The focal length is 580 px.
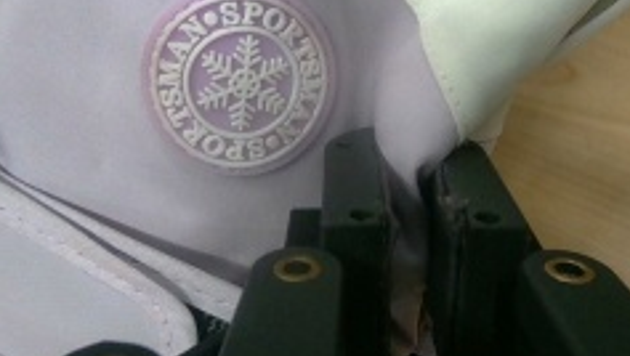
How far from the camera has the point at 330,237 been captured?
0.077 meters

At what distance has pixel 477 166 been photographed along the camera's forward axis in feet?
0.299

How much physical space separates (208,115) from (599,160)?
0.489 feet

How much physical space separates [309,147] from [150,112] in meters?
0.026

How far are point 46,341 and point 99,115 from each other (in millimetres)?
36

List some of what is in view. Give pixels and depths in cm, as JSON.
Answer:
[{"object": "round snowflake badge", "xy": [240, 83], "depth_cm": 9.2}]

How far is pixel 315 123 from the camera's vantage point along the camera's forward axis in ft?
0.312

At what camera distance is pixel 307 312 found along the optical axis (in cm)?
6.4

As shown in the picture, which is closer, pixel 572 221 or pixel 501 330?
pixel 501 330

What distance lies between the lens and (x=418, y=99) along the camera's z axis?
9.3 cm

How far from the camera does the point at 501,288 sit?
7.7 cm

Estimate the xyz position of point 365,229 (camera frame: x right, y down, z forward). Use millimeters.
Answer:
(7, 7, 76)

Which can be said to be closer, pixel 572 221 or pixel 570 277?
pixel 570 277

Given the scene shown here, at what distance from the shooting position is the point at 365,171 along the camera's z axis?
89 millimetres

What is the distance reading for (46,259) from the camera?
3.55 inches

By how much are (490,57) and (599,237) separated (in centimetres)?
11.5

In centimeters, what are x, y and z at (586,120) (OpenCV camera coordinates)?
(9.5, -2.0, 19.8)
